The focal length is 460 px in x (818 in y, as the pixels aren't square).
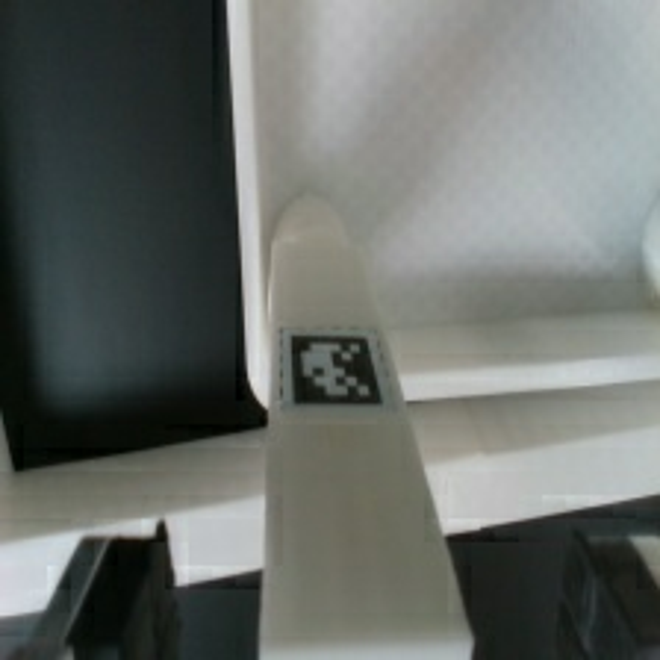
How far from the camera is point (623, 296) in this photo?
214mm

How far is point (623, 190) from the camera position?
0.203m

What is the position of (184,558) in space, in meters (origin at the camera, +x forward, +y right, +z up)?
(0.189, -0.061, -0.053)

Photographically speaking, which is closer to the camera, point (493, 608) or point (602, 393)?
point (602, 393)

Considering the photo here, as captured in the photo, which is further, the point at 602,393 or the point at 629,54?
the point at 602,393

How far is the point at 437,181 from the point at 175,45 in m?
0.107

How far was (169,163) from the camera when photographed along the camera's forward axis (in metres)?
0.183

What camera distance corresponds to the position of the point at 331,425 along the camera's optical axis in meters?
0.099

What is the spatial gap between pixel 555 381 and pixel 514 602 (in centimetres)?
9.2

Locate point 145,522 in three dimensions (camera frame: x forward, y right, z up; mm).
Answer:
(184, -74, -44)

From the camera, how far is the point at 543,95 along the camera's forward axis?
19.0 cm

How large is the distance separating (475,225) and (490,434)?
0.051 m

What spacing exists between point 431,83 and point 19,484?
19.8 cm

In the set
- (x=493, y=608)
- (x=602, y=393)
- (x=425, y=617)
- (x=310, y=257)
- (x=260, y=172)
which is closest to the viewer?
(x=425, y=617)

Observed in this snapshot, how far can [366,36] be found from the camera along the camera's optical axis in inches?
7.00

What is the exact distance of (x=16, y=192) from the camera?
0.590 feet

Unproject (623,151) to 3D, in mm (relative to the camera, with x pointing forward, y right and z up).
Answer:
(199, 123, 42)

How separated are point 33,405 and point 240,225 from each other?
10.3cm

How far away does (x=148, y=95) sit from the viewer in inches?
6.96

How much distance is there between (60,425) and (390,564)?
0.181 m

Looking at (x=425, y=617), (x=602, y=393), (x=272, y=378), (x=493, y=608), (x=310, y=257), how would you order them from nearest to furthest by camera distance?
(x=425, y=617) → (x=272, y=378) → (x=310, y=257) → (x=602, y=393) → (x=493, y=608)

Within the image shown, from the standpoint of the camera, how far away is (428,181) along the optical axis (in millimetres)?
193

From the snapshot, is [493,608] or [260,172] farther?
[493,608]
